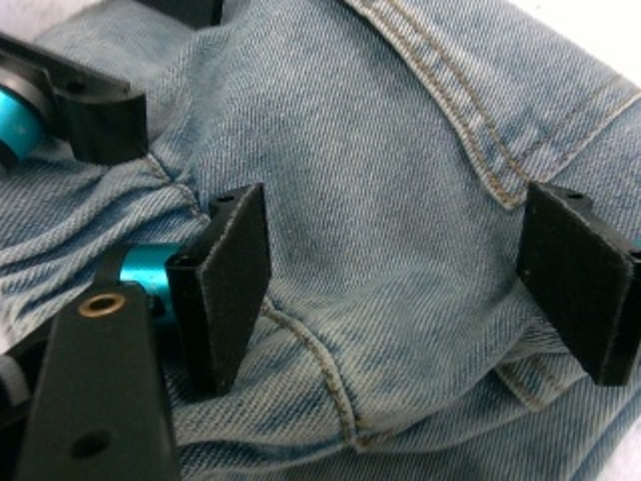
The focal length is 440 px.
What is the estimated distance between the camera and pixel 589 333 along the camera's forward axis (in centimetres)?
7.5

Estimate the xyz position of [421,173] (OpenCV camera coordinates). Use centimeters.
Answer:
(3.0, -1.9, 12.4)

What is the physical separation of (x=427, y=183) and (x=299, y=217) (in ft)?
0.125

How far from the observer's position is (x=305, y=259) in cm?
12.1

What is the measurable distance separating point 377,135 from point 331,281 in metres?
0.045

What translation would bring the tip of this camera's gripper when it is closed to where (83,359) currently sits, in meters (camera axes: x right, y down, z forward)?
(-0.050, 0.009, -0.052)

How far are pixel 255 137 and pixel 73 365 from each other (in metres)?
0.083

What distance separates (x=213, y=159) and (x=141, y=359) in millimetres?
81

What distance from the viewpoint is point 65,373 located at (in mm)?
58

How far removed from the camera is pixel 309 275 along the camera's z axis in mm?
119

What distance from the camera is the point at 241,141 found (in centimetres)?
12.8

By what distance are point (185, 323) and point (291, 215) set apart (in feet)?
0.175

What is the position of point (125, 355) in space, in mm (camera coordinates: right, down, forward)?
(-26, 15, 60)

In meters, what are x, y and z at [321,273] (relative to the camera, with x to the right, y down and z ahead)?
(0.001, 0.009, 0.117)

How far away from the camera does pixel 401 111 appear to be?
0.417 ft

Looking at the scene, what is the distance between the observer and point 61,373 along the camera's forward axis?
0.058 meters

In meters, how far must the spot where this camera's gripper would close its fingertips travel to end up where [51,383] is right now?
0.076

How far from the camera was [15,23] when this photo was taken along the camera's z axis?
217mm

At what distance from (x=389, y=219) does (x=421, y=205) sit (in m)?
0.010

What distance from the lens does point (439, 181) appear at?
0.123m
